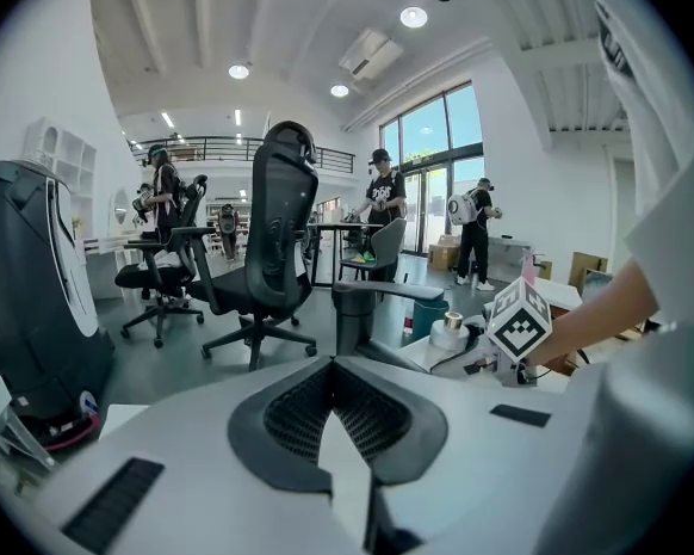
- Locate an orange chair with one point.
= Can't see any orange chair.
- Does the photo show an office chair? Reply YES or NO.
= YES.
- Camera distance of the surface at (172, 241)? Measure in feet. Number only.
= 3.1
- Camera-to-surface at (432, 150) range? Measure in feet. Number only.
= 11.9
